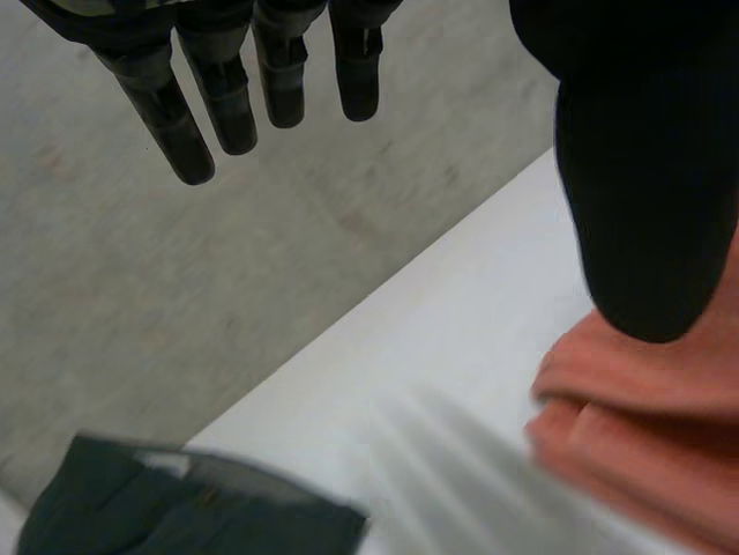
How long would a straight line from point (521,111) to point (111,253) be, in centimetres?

around 68.1 cm

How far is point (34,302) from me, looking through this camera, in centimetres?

around 58.5 cm

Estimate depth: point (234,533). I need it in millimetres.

around 321 mm

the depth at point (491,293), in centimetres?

around 45.5 cm

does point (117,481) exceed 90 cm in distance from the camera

no

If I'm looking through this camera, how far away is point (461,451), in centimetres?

around 29.2 cm

